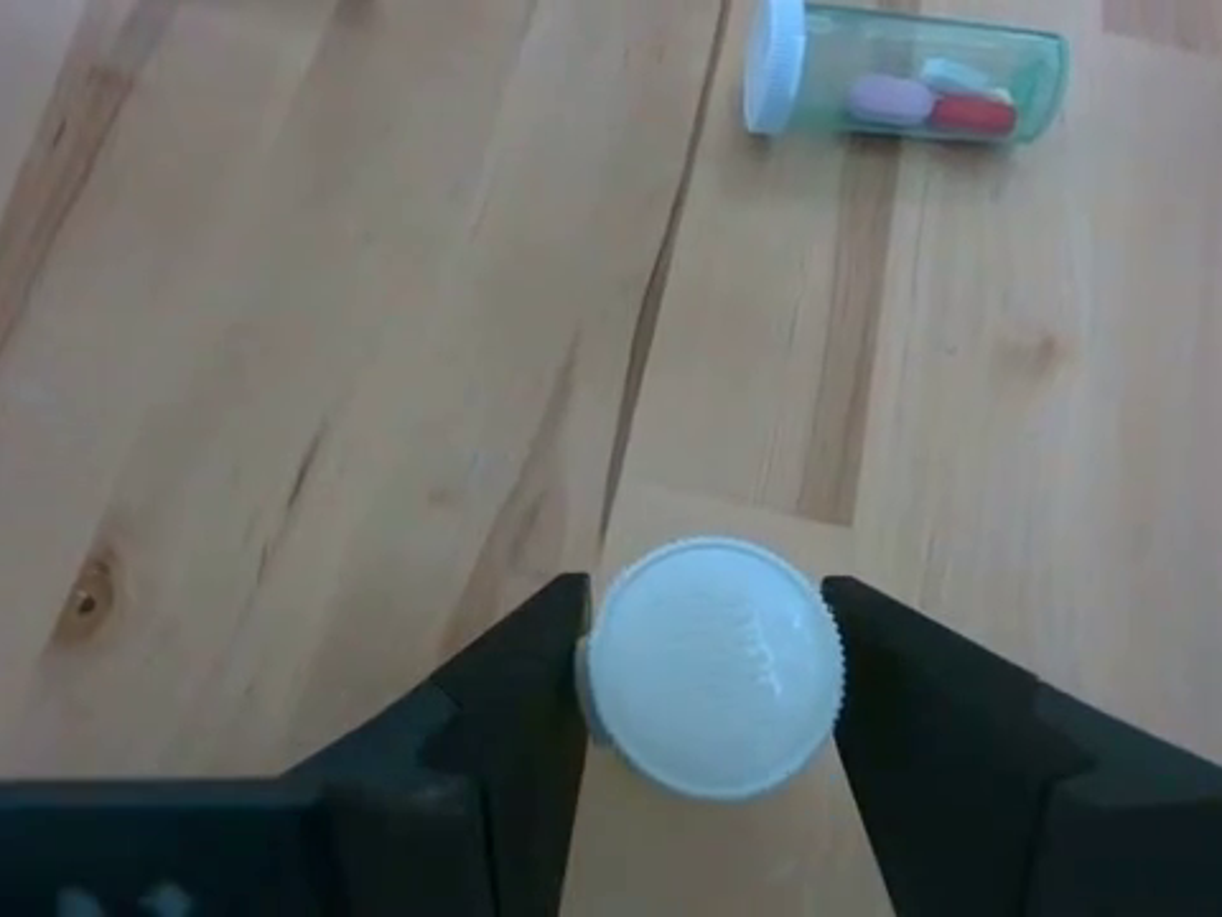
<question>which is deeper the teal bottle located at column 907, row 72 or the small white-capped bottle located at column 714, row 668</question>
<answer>The teal bottle.</answer>
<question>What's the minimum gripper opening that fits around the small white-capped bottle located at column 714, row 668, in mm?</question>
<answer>25 mm.</answer>
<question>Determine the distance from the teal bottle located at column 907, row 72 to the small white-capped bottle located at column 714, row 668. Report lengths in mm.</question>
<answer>146 mm.</answer>
